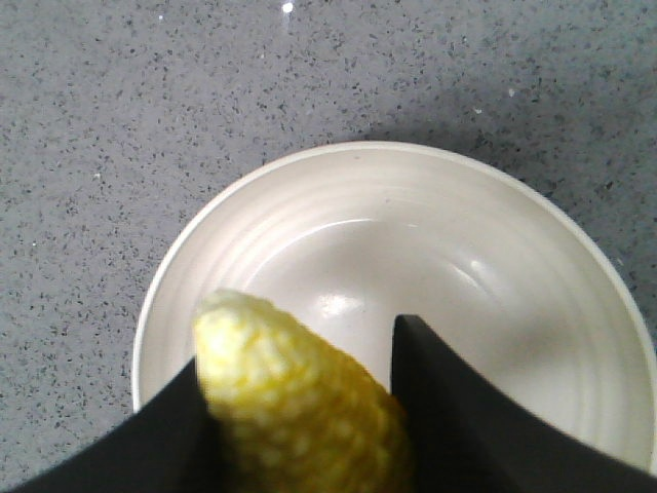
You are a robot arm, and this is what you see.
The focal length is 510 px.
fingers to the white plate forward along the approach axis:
0.111 m
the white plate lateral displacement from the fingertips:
0.018 m right
